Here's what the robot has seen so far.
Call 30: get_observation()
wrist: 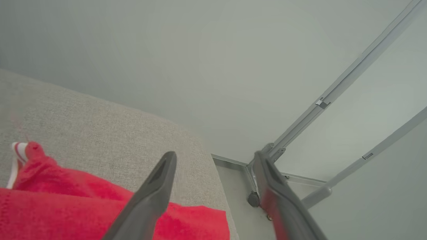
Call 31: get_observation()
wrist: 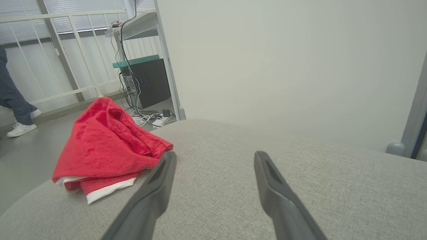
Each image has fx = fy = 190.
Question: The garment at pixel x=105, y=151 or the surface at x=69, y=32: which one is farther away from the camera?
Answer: The surface at x=69, y=32

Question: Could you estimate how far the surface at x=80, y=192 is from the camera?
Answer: About 300 millimeters

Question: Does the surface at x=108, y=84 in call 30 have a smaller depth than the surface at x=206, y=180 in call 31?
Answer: No

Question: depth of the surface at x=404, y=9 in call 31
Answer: About 437 millimeters

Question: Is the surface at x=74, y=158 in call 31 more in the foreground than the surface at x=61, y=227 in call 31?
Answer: No

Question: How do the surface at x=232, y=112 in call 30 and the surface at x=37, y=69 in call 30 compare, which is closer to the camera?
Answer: The surface at x=37, y=69 in call 30

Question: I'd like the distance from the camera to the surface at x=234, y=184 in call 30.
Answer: About 881 millimeters

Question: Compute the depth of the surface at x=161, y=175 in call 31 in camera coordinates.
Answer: About 85 millimeters

